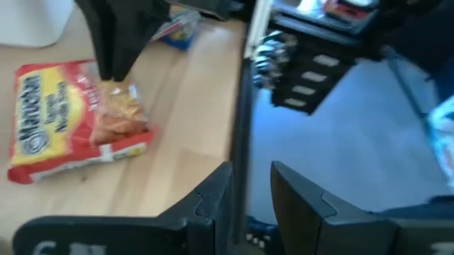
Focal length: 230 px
The distance separating the red-labelled Maruchan packet from the fingertips is 16.9 cm.
